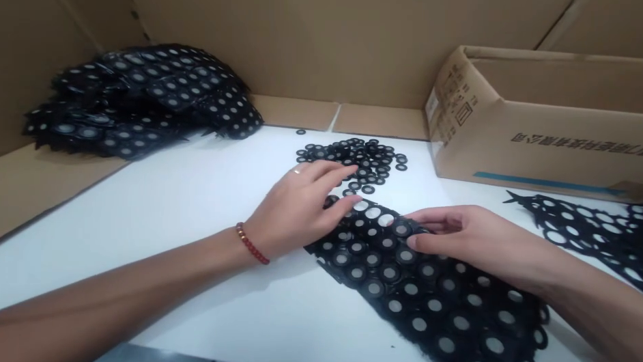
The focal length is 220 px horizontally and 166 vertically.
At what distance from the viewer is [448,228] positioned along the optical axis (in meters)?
0.210

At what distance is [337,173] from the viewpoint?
221 millimetres

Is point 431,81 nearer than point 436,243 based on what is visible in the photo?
No

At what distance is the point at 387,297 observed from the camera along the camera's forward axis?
0.614 feet

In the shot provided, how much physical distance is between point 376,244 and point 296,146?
25.3cm

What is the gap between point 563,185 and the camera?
0.926 ft

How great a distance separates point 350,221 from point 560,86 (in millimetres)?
518

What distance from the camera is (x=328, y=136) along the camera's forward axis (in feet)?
1.330

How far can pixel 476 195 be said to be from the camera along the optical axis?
0.294 metres

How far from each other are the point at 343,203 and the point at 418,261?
0.321 ft

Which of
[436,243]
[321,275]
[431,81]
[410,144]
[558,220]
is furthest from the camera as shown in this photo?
[431,81]

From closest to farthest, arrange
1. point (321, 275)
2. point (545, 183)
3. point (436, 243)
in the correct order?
point (436, 243)
point (321, 275)
point (545, 183)

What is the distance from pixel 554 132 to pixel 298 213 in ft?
0.936

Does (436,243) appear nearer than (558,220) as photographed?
Yes

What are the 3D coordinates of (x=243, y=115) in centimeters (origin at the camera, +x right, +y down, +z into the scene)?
(-13.6, -15.2, 38.1)

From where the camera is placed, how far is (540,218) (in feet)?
0.855

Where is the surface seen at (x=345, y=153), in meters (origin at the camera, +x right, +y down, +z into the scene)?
(0.038, -0.059, 0.343)

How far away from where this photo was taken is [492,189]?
30.3 centimetres

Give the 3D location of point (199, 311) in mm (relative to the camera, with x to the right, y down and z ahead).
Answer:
(-102, 145, 190)

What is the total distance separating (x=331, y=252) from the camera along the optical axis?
0.753 ft

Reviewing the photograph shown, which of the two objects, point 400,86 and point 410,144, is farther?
point 400,86

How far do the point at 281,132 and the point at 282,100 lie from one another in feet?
0.555

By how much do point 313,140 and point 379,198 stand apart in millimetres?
196
